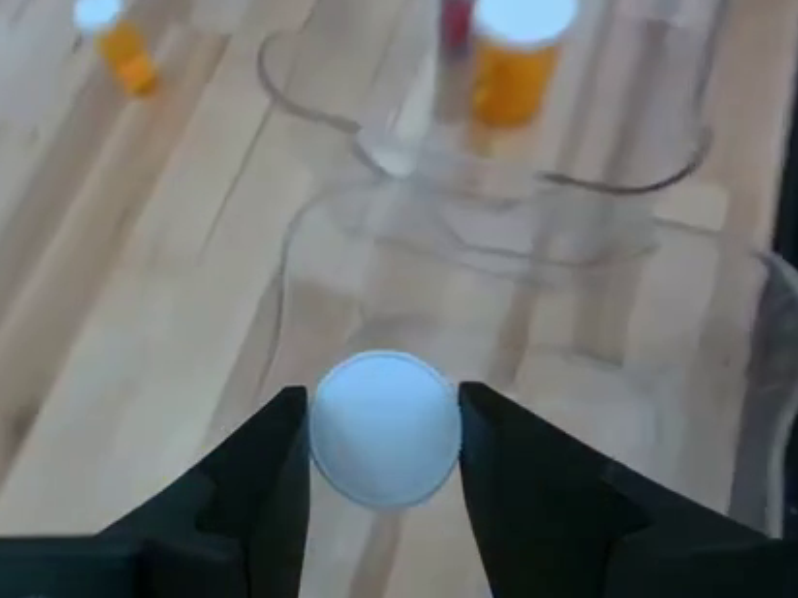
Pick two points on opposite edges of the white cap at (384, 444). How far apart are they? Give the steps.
True size: about 2.5 cm
Edges: (384, 351), (384, 506)
Size in the image = 506 - 351 = 155 px
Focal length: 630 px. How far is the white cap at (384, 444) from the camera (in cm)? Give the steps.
Distance from the camera = focal length * true size / size in the image = 630 * 2.5 / 155 = 10.2 cm
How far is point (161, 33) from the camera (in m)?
0.408
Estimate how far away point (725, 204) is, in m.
0.317
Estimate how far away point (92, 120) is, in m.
0.389
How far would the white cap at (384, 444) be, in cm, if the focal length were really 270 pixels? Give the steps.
Distance from the camera = focal length * true size / size in the image = 270 * 2.5 / 155 = 4.4 cm
